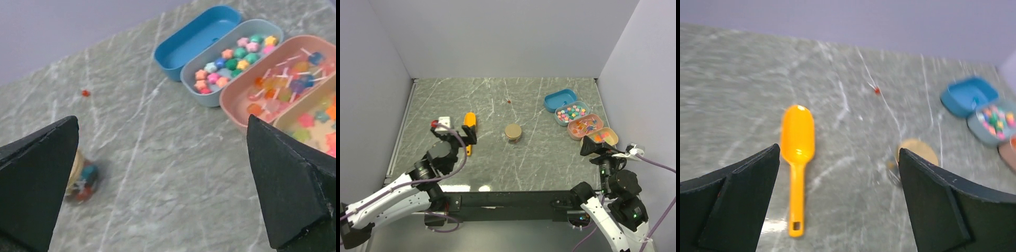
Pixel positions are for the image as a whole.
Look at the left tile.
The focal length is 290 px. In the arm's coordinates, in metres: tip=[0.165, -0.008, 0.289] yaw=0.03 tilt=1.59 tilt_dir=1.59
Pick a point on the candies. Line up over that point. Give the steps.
Candies: at (85, 181)
Where the gripper would land: (269, 248)
Error right in the image: about -0.275 m
Error up in the image: about 0.120 m
Image right, in the arm's axes = (cos(yaw), sin(yaw)) = (cos(0.03), sin(0.03)) = (1.000, 0.030)
Image up, in the arm's axes = (-sin(yaw), cos(yaw)) = (-0.030, 1.000)
Move = error right * image right + error up * image up = -0.275 * (1.000, 0.030) + 0.120 * (-0.030, 1.000) = (-0.279, 0.112) m
New position = tip + move = (0.165, -0.008) + (-0.279, 0.112) = (-0.114, 0.104) m
Distance to move = sqrt((-0.279)^2 + 0.112^2) = 0.301 m
Lined up to begin with (within 0.02 m)? 0.301 >= 0.02, so no
